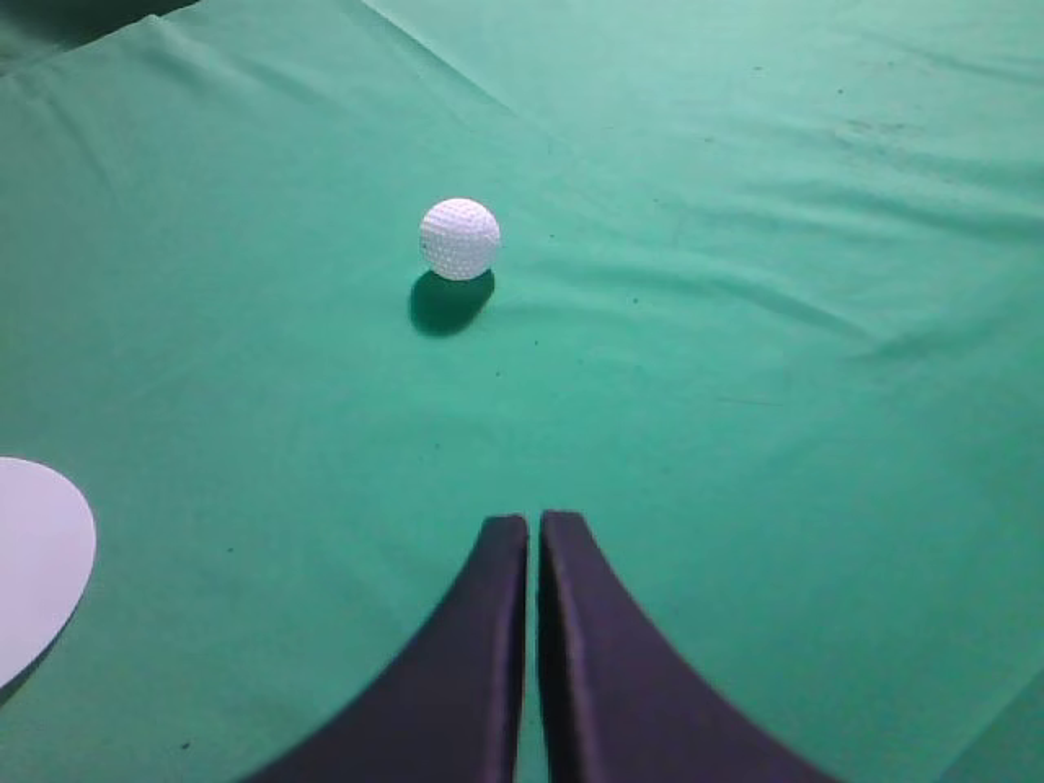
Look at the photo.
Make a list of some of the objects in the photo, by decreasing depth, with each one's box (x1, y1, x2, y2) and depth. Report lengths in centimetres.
1. white golf ball: [419, 199, 501, 281]; 37.6 cm
2. white round plate: [0, 457, 96, 688]; 32.7 cm

